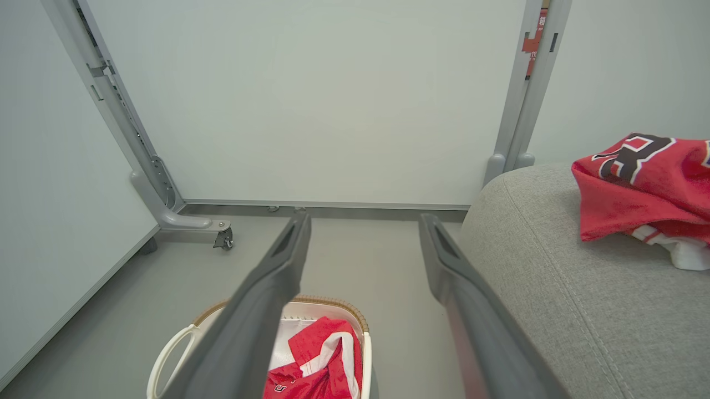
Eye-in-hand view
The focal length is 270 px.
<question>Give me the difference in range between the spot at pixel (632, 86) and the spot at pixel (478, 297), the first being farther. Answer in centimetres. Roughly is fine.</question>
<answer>Behind the spot at pixel (478, 297), at a greater camera distance, sits the spot at pixel (632, 86), by 49 cm.</answer>
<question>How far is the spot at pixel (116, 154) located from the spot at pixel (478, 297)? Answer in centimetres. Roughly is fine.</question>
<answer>From the spot at pixel (116, 154) to the spot at pixel (478, 297) it is 92 cm.</answer>
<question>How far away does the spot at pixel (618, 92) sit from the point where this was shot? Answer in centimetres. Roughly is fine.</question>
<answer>The scene depth at the spot at pixel (618, 92) is 58 cm.</answer>
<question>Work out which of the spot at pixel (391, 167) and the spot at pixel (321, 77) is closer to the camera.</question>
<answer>Checking the spot at pixel (391, 167) against the spot at pixel (321, 77), the one with less depth is the spot at pixel (321, 77).</answer>
